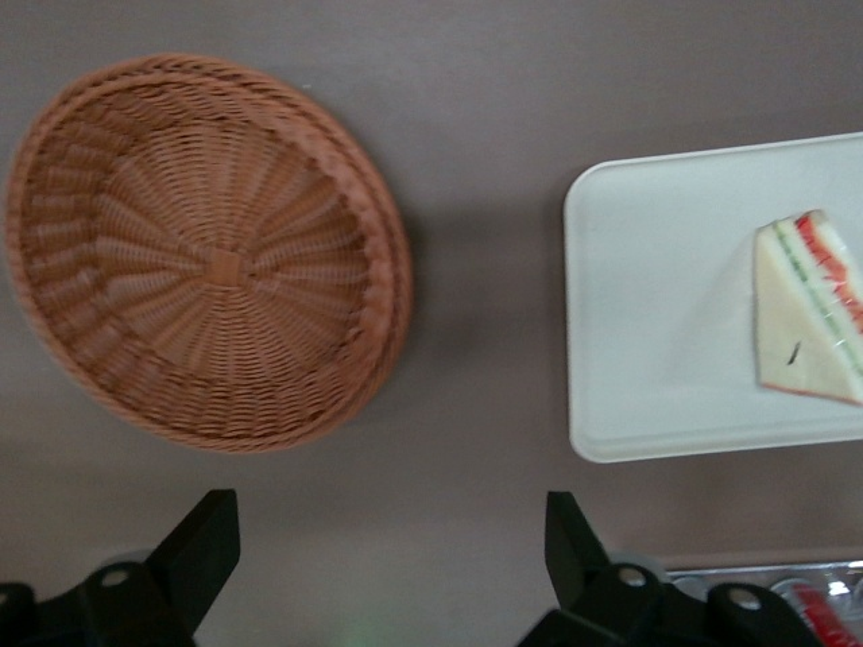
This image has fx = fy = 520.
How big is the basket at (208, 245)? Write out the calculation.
True size ≈ 28.7 cm
Edge pixels: (55, 99), (362, 406)
Size in the image = √((362 - 55)² + (406 - 99)²) = 434 px
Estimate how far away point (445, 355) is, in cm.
45.2
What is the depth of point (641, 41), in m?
0.365
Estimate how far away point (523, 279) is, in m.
0.427
